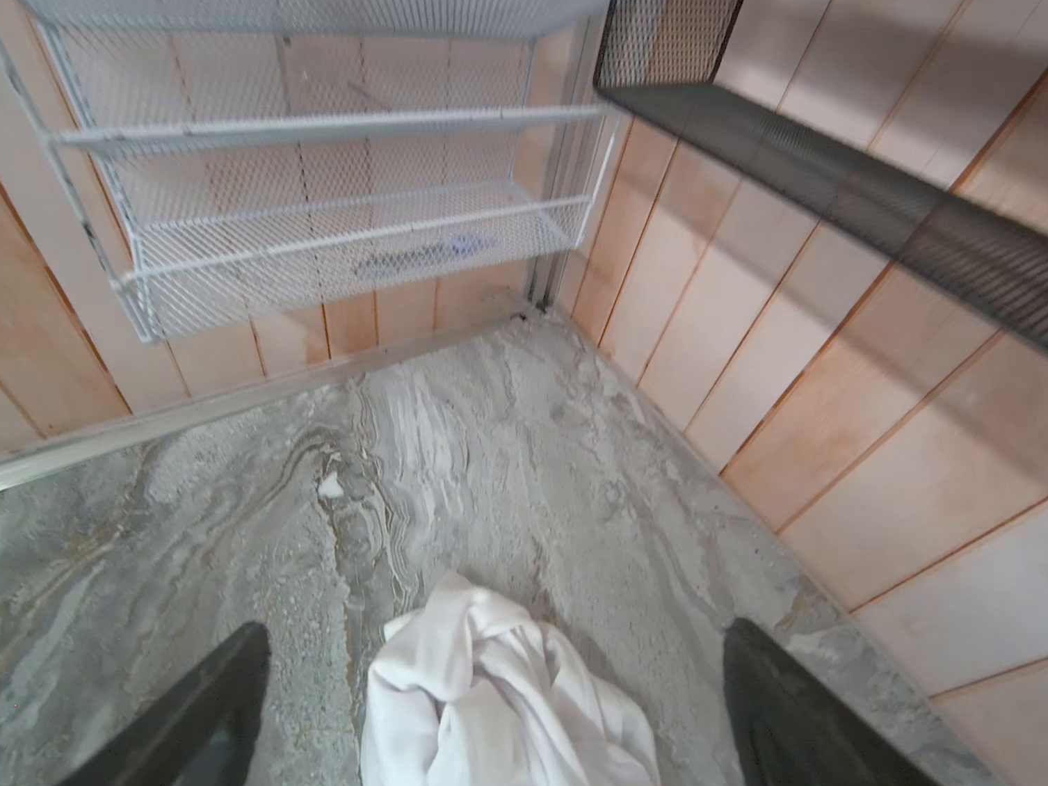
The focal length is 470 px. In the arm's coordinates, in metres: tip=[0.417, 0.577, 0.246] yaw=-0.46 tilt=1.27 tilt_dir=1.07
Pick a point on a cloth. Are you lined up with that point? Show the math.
Cloth: pixel (492, 720)
Going straight down, the gripper lands at: (449, 777)
Offset right in the image ≈ 0.019 m
Offset up in the image ≈ 0.022 m
Image right, in the arm's axes = (cos(yaw), sin(yaw)) = (cos(-0.46), sin(-0.46)) = (0.896, -0.444)
Image up, in the arm's axes = (-sin(yaw), cos(yaw)) = (0.444, 0.896)
Move = offset right × image right + offset up × image up = 0.019 × (0.896, -0.444) + 0.022 × (0.444, 0.896) = (0.027, 0.011) m
New position = tip + move = (0.417, 0.577) + (0.027, 0.011) = (0.444, 0.588) m
Length of the move = √(0.027² + 0.011²) = 0.029 m
Lined up (within 0.02 m)? 0.029 ≥ 0.02, so no
